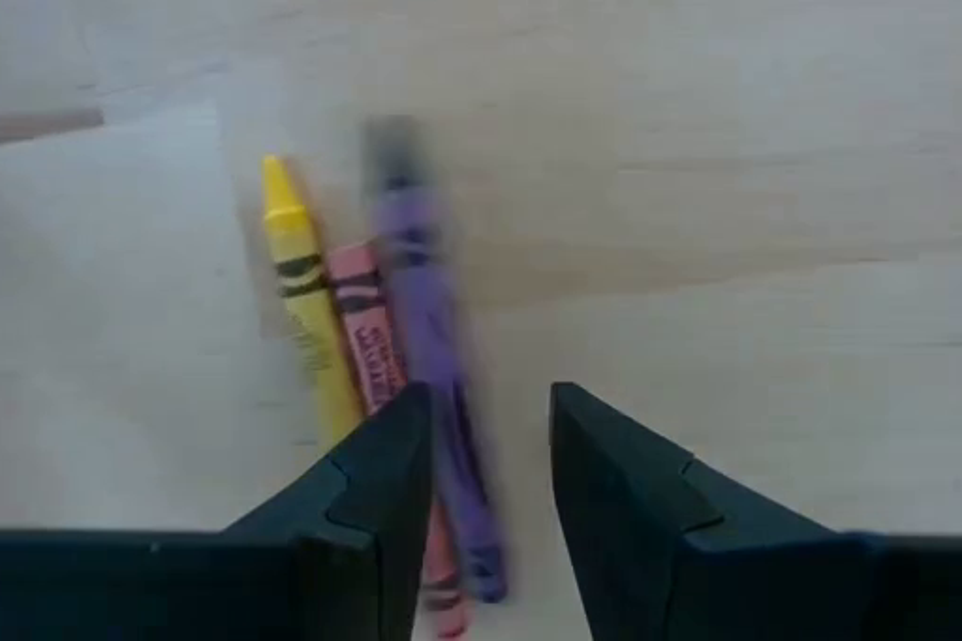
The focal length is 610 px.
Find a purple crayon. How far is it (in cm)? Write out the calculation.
Position in the image: (414, 275)
Edge pixels: (382, 120), (486, 599)
Size in pixels = √((486 - 382)² + (599 - 120)²) = 490 px
Physical size ≈ 9.4 cm
Depth = focal length × physical size / size in pixels = 610 × 9.4 / 490 = 11.7 cm
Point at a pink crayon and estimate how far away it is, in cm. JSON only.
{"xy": [352, 258], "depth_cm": 11.0}
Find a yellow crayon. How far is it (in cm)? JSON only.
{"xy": [284, 220], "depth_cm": 11.0}
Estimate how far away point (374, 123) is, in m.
0.109
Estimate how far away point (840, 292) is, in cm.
10.7
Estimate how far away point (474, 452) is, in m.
0.117
